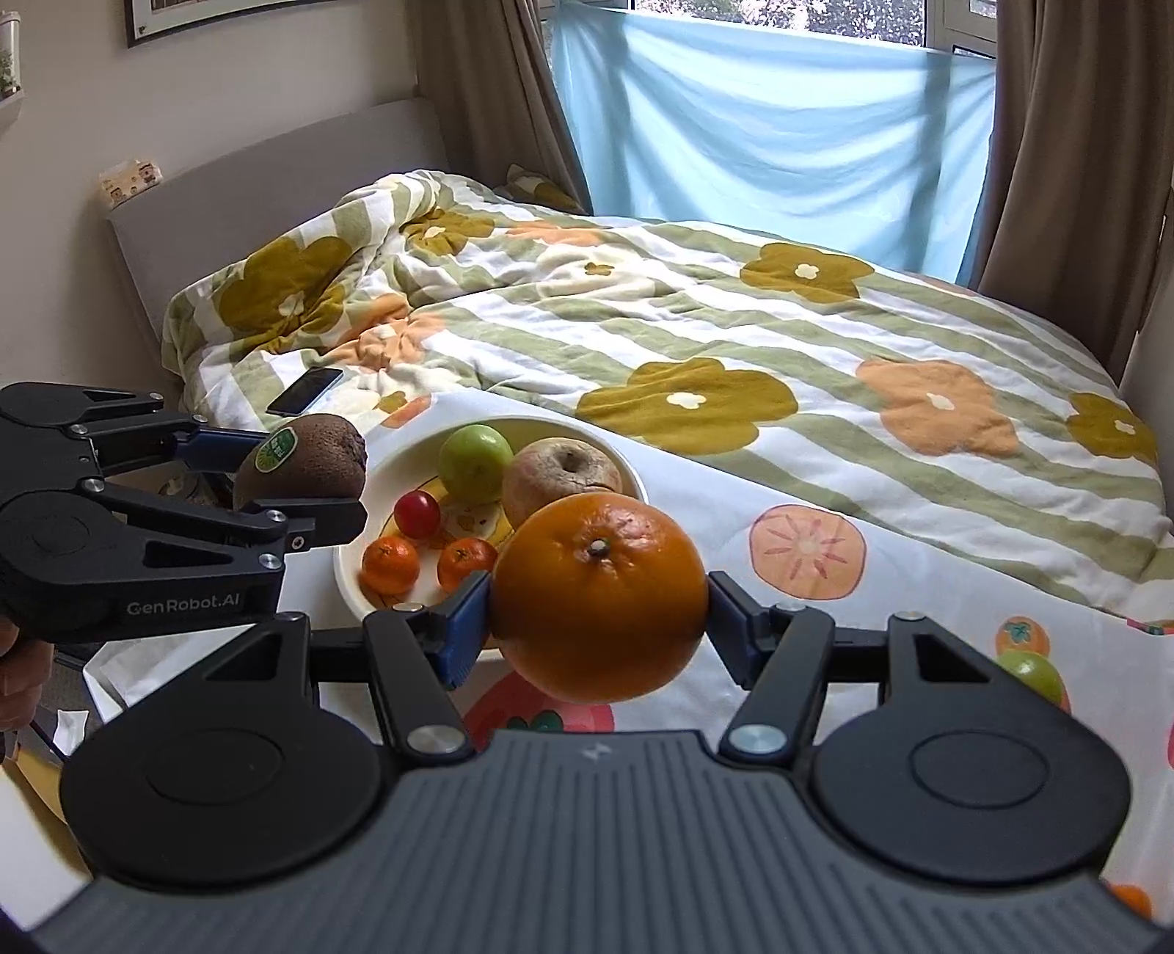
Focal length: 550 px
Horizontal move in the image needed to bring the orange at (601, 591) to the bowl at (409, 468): left.
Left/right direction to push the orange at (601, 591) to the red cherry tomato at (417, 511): left.
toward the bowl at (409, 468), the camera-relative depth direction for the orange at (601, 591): farther
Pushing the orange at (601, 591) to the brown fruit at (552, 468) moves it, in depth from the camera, farther
